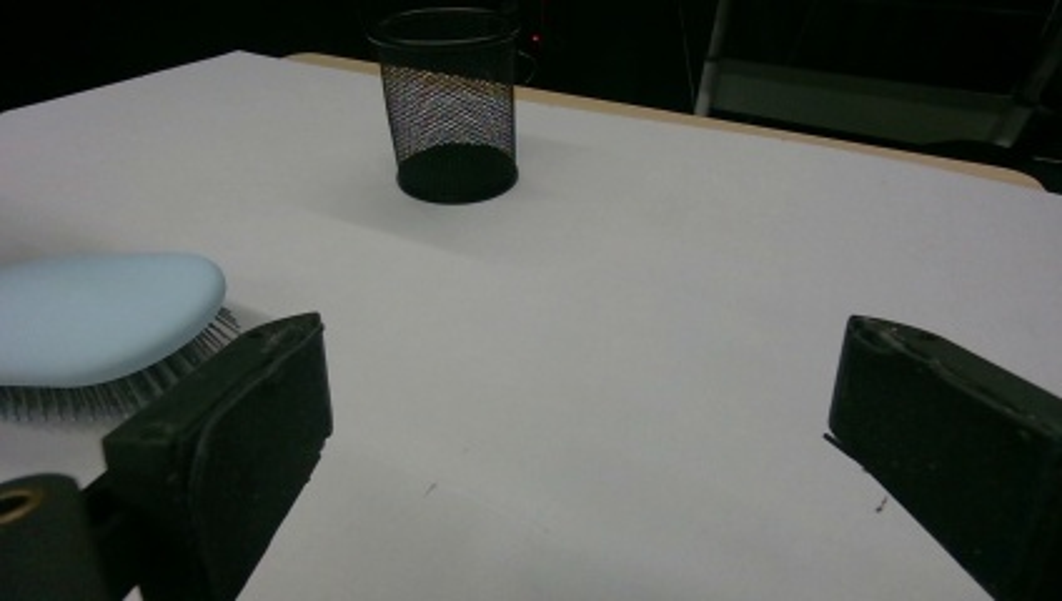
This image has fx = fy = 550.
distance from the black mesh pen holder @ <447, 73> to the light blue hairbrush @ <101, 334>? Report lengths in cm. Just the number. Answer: 20
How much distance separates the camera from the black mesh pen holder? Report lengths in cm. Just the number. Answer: 30
